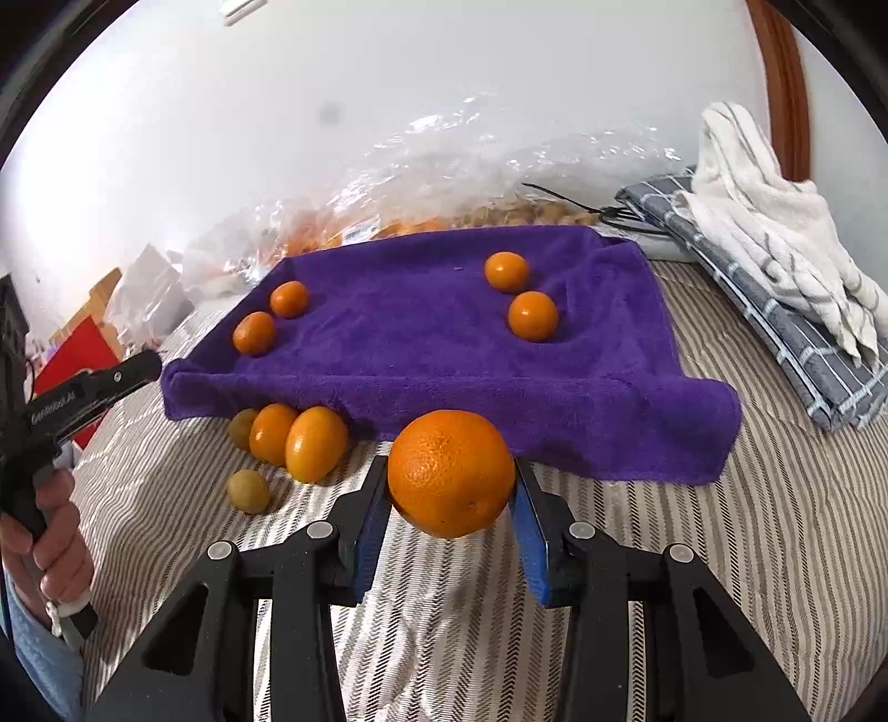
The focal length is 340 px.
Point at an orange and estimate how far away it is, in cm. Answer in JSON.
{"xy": [451, 467], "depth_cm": 9.5}
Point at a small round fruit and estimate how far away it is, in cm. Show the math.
Pixel: (531, 311)
Edge pixels: (508, 316), (558, 316)
Apparent size = 558 − 508 = 50 px
True size ≈ 3.1 cm
Distance = focal length × true size ÷ apparent size = 340 × 3.1 ÷ 50 = 21.1 cm
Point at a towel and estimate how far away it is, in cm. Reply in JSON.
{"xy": [402, 332], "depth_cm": 24.5}
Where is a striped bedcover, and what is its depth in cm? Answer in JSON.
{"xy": [448, 637], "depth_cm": 10.1}
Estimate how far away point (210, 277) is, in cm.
42.0
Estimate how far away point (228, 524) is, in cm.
15.1
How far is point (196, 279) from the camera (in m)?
0.417
